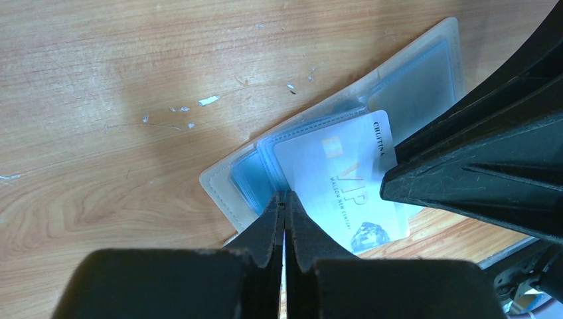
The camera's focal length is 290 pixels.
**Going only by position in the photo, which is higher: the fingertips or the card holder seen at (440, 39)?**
the card holder seen at (440, 39)

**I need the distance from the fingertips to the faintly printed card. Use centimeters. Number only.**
3.4

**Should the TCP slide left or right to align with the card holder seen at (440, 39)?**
right

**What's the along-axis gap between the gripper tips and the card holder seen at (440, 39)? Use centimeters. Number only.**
7.1

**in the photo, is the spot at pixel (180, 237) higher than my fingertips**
no

